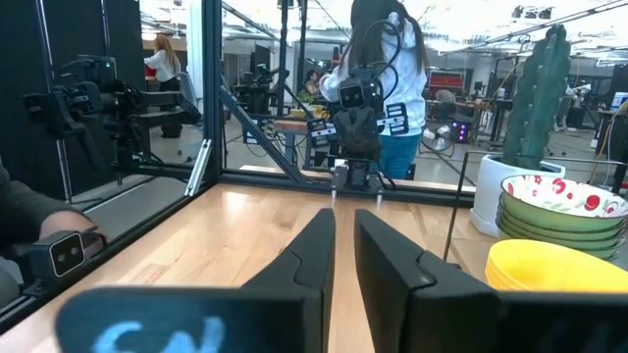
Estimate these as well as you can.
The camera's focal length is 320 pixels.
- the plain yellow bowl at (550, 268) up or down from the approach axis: down
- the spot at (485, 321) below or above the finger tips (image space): below
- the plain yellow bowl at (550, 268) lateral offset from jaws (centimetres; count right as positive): 22.8
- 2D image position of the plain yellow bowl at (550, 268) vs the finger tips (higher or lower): lower
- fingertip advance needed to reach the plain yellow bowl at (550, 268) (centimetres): 16.5
